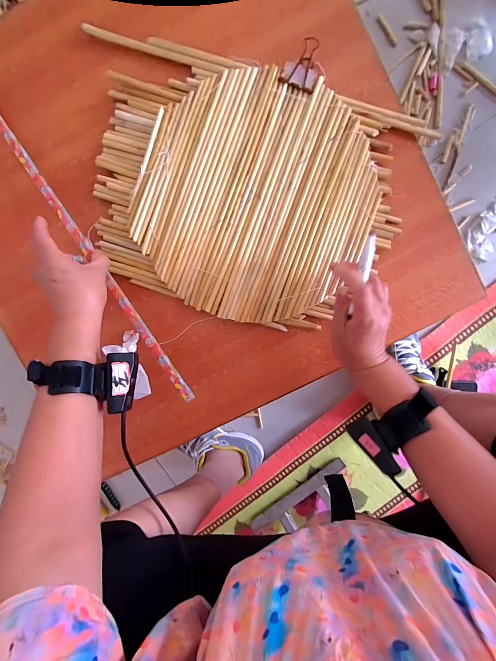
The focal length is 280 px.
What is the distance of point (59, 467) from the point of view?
26.8 centimetres

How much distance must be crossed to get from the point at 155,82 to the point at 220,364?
42.1cm

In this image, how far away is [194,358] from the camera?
1.481 feet

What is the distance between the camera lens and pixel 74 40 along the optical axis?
0.415 m

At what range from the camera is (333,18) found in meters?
0.395

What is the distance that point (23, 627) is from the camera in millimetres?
183

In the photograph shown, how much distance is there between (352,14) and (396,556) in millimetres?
648

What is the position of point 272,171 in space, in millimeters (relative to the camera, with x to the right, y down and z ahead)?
(34, -224, 401)

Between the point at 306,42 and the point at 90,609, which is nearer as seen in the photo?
the point at 90,609

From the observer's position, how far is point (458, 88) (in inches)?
23.64

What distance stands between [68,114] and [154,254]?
0.856 ft

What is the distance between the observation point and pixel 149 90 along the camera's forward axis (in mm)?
400

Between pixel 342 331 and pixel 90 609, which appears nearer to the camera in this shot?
pixel 90 609

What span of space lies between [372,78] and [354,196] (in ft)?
0.557

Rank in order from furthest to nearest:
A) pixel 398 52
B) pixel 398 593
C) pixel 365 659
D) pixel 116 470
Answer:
1. pixel 398 52
2. pixel 116 470
3. pixel 398 593
4. pixel 365 659

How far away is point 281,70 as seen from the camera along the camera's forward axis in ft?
1.273

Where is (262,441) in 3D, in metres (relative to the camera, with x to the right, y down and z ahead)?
(0.036, 0.269, 0.693)

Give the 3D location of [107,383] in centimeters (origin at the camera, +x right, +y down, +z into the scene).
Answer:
(-16.0, 6.1, 32.3)

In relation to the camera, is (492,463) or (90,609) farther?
(492,463)

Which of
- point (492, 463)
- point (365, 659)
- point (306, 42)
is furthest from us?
point (306, 42)

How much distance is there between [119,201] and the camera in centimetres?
41.9

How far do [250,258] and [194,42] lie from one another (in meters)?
0.311

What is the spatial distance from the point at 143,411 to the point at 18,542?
0.235 meters
